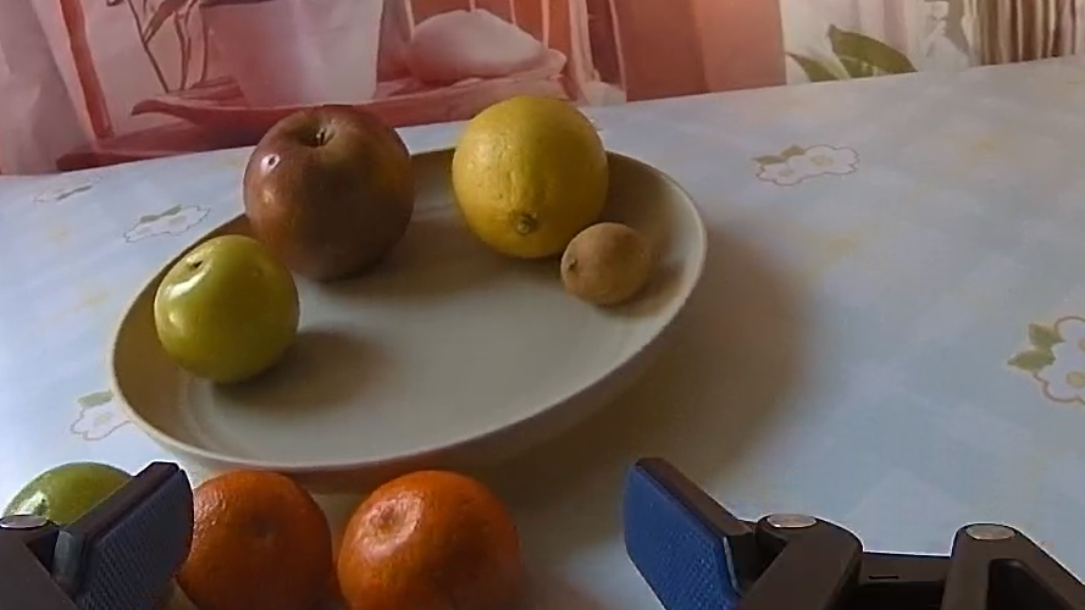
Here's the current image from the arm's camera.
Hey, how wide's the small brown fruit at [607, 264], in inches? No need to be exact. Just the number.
1
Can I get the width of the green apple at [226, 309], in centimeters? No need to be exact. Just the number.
5
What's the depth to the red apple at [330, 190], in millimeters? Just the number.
317
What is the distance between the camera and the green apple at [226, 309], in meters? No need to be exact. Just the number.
0.28
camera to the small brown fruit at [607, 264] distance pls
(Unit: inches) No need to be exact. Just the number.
11
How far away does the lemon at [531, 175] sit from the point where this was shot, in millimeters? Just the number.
293
